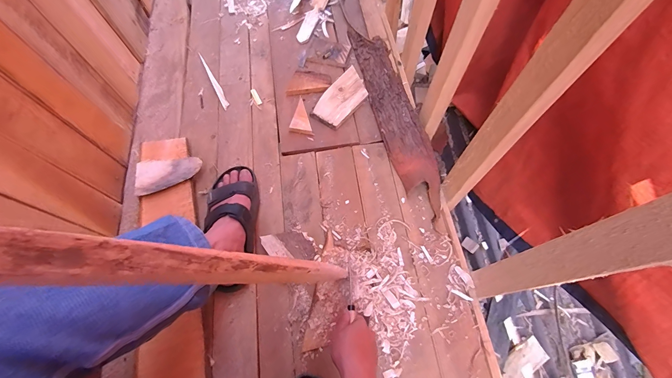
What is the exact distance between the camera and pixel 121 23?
79.0 cm

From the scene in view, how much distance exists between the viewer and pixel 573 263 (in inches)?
13.94

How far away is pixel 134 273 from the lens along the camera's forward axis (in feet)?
0.754

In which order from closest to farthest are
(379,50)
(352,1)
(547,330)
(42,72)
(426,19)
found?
1. (42,72)
2. (426,19)
3. (379,50)
4. (352,1)
5. (547,330)

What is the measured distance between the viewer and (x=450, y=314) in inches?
23.11

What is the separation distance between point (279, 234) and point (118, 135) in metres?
0.445

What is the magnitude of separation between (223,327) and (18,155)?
430 mm

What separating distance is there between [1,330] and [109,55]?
705 millimetres

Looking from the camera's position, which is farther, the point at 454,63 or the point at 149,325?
the point at 454,63

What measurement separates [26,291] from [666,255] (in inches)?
22.57

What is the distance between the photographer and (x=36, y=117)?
501 mm

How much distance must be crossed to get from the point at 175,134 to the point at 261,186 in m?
0.260

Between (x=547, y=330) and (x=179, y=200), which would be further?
(x=547, y=330)

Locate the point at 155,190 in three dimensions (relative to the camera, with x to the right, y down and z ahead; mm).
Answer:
(-395, 3, 668)

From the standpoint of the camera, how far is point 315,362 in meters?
0.568

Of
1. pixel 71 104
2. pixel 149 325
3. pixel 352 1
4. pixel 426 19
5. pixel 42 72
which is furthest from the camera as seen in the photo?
pixel 352 1

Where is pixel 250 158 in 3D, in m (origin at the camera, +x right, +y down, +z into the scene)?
(-0.207, -0.074, 0.737)

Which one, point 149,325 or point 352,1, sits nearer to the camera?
point 149,325

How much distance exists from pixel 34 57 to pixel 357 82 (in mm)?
621

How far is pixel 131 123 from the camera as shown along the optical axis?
765mm

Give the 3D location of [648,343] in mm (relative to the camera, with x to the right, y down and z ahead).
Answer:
(674, 334, 659)

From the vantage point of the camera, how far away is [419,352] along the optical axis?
565 mm

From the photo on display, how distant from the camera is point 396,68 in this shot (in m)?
0.830
